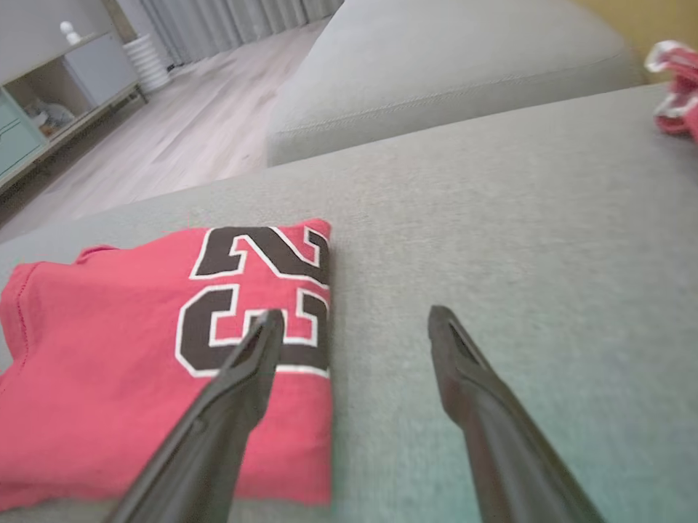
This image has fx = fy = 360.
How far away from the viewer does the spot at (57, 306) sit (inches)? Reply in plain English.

The spot at (57, 306) lies at roughly 8.0 in from the camera.

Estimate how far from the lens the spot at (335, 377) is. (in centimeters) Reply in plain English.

Along the camera's viewing axis, the spot at (335, 377) is 16.6 cm out.

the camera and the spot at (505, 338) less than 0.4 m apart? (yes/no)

yes

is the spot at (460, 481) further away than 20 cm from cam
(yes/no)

no

